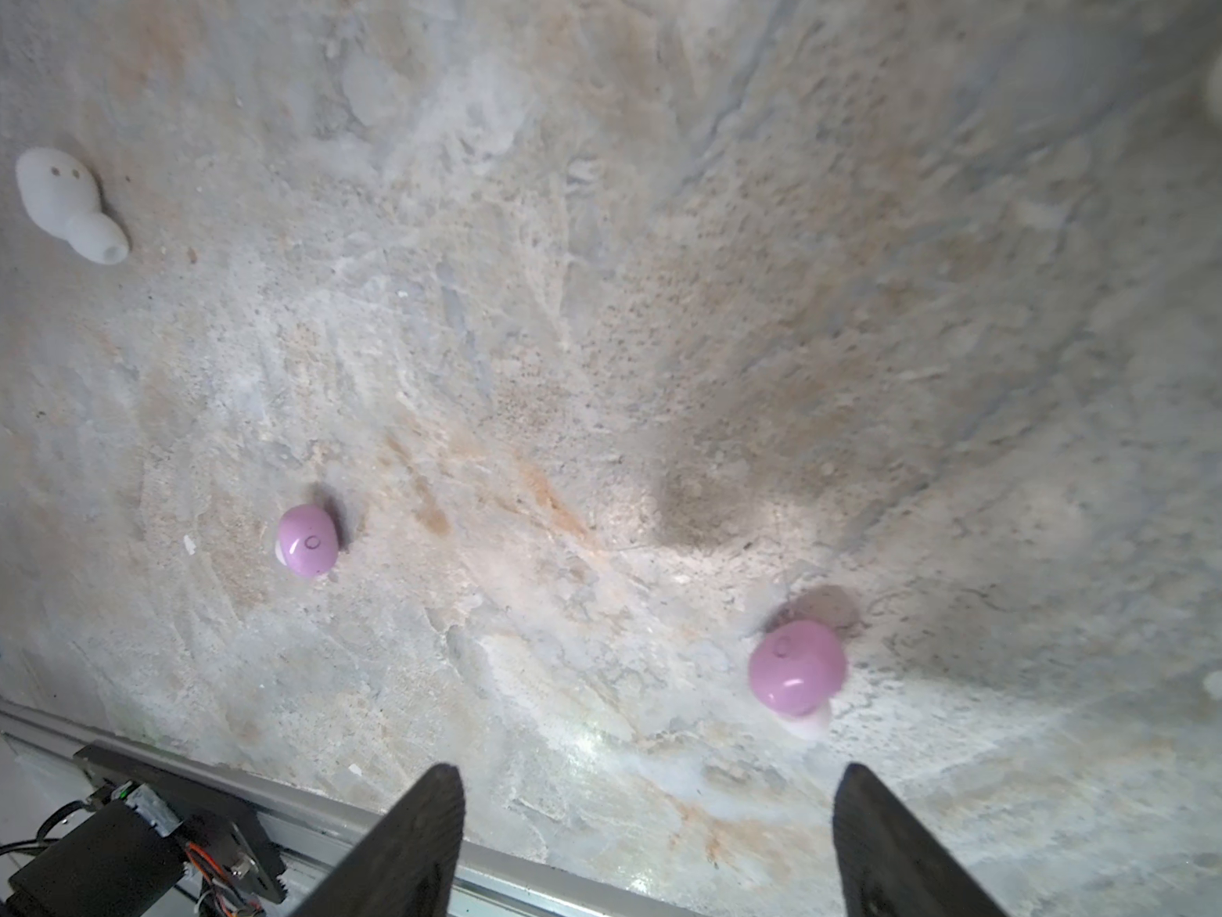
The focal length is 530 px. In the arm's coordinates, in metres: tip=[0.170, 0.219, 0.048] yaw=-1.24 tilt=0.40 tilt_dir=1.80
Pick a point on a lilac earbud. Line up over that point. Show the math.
Lilac earbud: pixel (796, 667)
Going straight down, the gripper lands at: (708, 645)
Offset right in the picture ≈ 0.021 m
Offset up in the picture ≈ 0.010 m, after correcting for the viewing angle (in raw pixels, the point is below the landing spot)
Picture right, in the arm's axes = (cos(yaw), sin(yaw)) = (cos(-1.24), sin(-1.24)) = (0.325, -0.946)
Picture up, in the arm's axes = (-sin(yaw), cos(yaw)) = (0.946, 0.325)
Move = offset right * picture right + offset up * picture up = 0.021 * (0.325, -0.946) + 0.010 * (0.946, 0.325) = (0.016, -0.017) m
New position = tip + move = (0.170, 0.219) + (0.016, -0.017) = (0.186, 0.202) m
Distance to move = sqrt(0.016^2 + (-0.017)^2) = 0.023 m
Lined up before the move (within 0.02 m)? 0.023 >= 0.02, so no
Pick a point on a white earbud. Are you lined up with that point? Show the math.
White earbud: pixel (69, 205)
Going straight down, the gripper lands at: (708, 645)
Offset right in the picture ≈ -0.181 m
Offset up in the picture ≈ 0.091 m
Picture right, in the arm's axes = (cos(yaw), sin(yaw)) = (cos(-1.24), sin(-1.24)) = (0.325, -0.946)
Picture up, in the arm's axes = (-sin(yaw), cos(yaw)) = (0.946, 0.325)
Move = offset right * picture right + offset up * picture up = -0.181 * (0.325, -0.946) + 0.091 * (0.946, 0.325) = (0.027, 0.201) m
New position = tip + move = (0.170, 0.219) + (0.027, 0.201) = (0.197, 0.420) m
Distance to move = sqrt(0.027^2 + 0.201^2) = 0.203 m
Lined up (within 0.02 m)? 0.203 >= 0.02, so no
